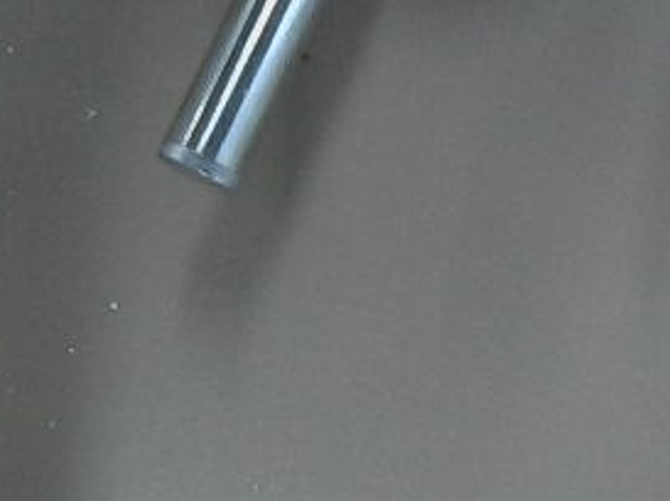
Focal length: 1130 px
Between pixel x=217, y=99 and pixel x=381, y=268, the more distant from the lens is pixel x=381, y=268.
